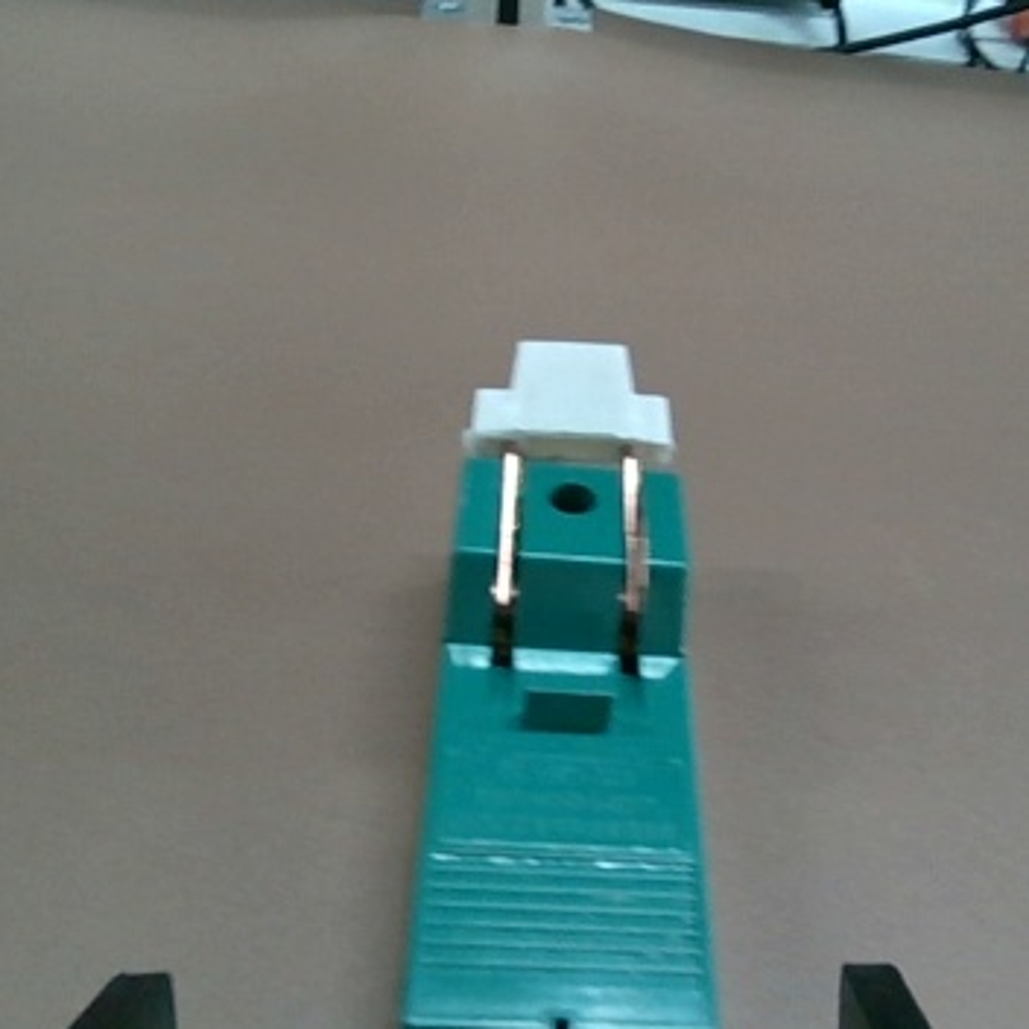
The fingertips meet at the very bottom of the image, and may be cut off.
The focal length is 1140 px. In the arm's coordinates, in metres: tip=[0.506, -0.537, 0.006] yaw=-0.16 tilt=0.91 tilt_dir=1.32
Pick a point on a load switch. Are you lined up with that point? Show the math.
Load switch: pixel (559, 846)
Going straight down, the gripper lands at: (514, 993)
Offset right in the picture ~ 0.006 m
Offset up in the picture ~ 0.015 m
Picture right, in the arm's axes = (cos(yaw), sin(yaw)) = (cos(-0.16), sin(-0.16)) = (0.987, -0.159)
Picture up, in the arm's axes = (-sin(yaw), cos(yaw)) = (0.159, 0.987)
Move = offset right * picture right + offset up * picture up = 0.006 * (0.987, -0.159) + 0.015 * (0.159, 0.987) = (0.008, 0.014) m
Goal = tip + move = (0.506, -0.537) + (0.008, 0.014) = (0.514, -0.523) m
Length of the move = sqrt(0.008**2 + 0.014**2) = 0.016 m
Lined up (within 0.02 m)? 0.016 < 0.02, so yes
